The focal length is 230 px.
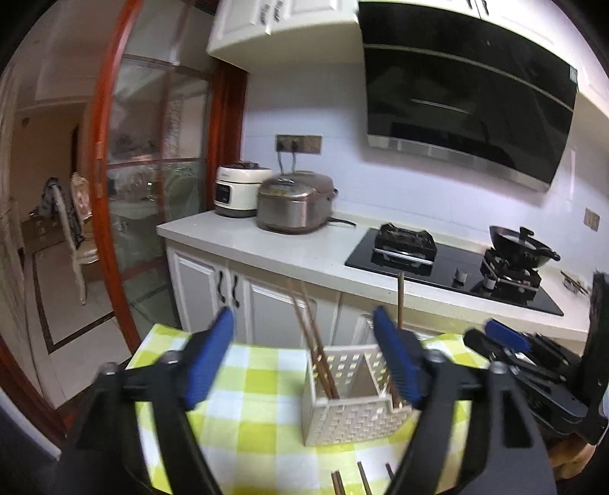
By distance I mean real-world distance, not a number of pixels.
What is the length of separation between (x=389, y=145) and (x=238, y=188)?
0.671m

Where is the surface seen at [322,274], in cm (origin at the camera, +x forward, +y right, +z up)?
(59.5, 4.9, -6.1)

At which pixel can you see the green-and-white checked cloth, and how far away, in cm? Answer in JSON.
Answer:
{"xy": [263, 385], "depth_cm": 36.0}

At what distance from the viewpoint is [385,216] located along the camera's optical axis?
1.062m

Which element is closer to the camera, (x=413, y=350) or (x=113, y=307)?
(x=413, y=350)

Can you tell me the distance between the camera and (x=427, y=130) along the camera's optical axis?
2.430 feet

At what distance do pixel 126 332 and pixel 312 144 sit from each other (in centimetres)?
133.7

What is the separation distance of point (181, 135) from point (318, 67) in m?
0.791

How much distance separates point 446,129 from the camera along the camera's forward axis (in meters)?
0.695

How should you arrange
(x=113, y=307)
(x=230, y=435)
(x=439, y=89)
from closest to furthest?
(x=230, y=435) < (x=439, y=89) < (x=113, y=307)

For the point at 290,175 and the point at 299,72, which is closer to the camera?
the point at 290,175

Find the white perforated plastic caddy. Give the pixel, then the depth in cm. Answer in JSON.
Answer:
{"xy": [354, 404], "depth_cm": 19.6}

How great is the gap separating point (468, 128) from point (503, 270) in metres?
0.540

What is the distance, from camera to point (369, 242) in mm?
826

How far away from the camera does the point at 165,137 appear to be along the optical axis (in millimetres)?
908

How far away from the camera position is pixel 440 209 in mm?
937

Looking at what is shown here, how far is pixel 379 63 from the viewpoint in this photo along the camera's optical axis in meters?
0.615

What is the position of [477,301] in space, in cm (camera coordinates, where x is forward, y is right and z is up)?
(48.0, 45.4, -13.2)

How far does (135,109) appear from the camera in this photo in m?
0.687
